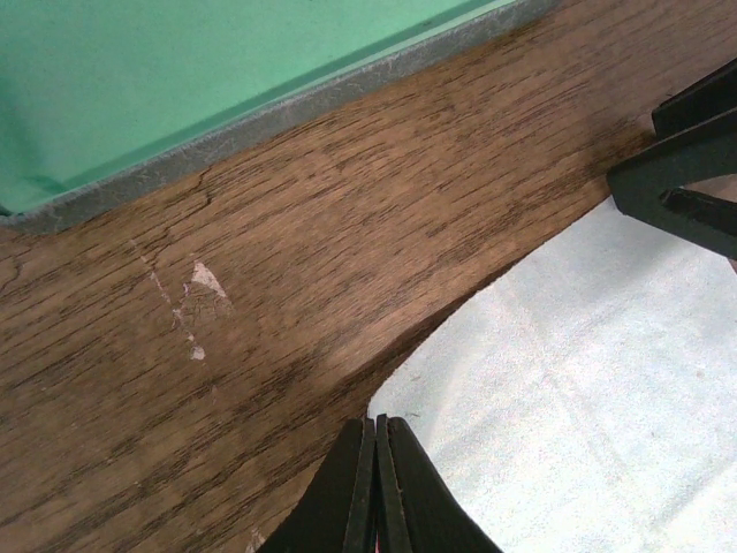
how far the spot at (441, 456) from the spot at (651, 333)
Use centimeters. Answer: approximately 7.4 cm
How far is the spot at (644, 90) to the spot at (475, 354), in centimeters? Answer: approximately 10.1 cm
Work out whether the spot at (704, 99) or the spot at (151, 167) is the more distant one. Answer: the spot at (704, 99)
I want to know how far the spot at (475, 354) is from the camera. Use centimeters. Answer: approximately 12.2 cm
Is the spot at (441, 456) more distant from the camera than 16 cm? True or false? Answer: false
